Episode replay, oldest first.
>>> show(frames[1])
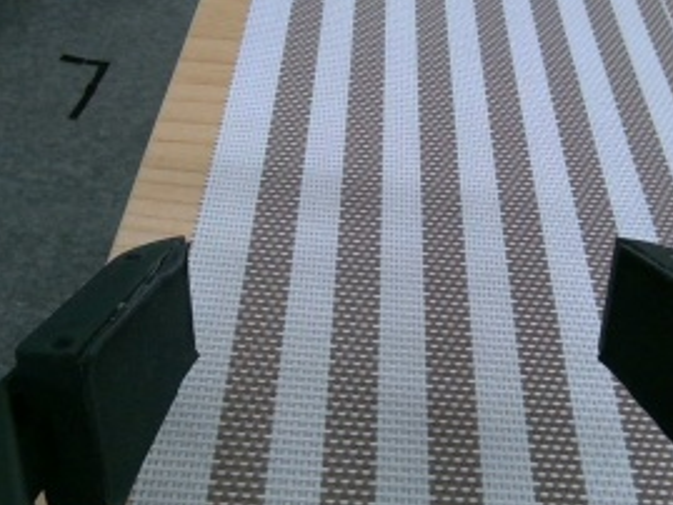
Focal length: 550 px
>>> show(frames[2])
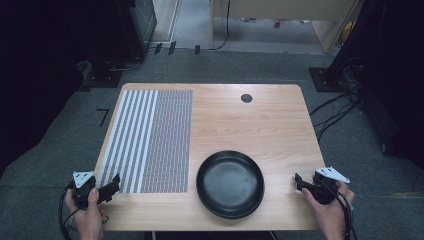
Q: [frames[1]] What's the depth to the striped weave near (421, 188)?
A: ~15.4 centimetres
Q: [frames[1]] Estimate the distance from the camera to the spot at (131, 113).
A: ~102.0 centimetres
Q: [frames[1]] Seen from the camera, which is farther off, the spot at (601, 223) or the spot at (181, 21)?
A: the spot at (181, 21)
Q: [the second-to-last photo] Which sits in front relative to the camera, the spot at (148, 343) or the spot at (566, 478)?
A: the spot at (148, 343)
